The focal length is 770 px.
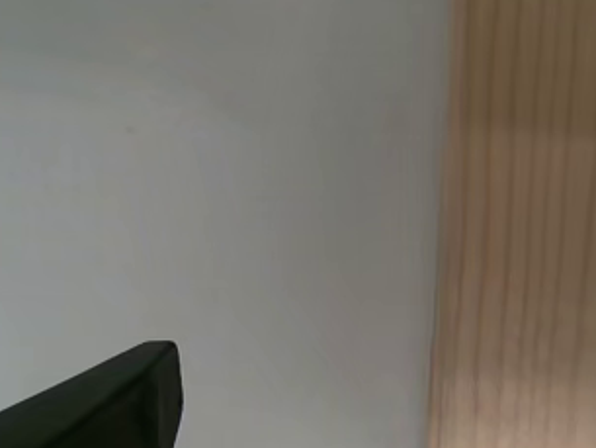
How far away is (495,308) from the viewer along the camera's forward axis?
104 mm

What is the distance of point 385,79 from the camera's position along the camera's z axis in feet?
0.522

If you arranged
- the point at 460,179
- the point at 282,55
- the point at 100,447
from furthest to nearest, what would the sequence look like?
the point at 282,55, the point at 460,179, the point at 100,447

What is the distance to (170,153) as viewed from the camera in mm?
171

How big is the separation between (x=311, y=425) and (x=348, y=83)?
0.078 m

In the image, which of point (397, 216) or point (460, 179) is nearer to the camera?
point (460, 179)

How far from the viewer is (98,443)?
78mm

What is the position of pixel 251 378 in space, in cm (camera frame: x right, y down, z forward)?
(-1.0, 3.5, 17.7)

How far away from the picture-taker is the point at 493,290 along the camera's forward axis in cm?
10.3

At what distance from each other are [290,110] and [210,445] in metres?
0.080

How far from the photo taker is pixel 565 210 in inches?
3.92

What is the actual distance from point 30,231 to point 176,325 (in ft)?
0.128

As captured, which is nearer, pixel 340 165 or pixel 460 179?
pixel 460 179

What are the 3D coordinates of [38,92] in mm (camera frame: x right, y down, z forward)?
(-55, -28, 174)

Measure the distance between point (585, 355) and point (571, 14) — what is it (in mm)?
46

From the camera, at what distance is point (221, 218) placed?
6.73 inches

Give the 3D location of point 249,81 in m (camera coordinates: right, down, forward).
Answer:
(-0.010, -0.030, 0.165)

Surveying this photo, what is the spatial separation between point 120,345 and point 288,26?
8.1 cm

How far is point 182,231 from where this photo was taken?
0.173 meters

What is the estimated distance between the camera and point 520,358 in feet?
0.342

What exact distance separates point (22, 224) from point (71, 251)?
1.3 centimetres

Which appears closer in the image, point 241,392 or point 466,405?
point 466,405

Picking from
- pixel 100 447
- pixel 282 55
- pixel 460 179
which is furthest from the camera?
pixel 282 55
